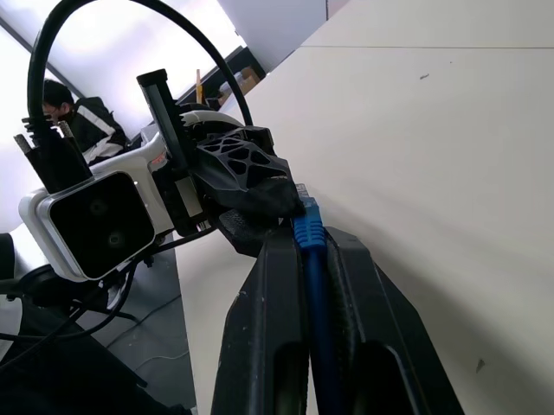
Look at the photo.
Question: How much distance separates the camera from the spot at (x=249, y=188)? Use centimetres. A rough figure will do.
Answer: 11 centimeters

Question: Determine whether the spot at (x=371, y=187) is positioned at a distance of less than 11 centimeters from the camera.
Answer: no

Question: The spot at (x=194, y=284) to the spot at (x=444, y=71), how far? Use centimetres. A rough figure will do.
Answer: 32 centimeters

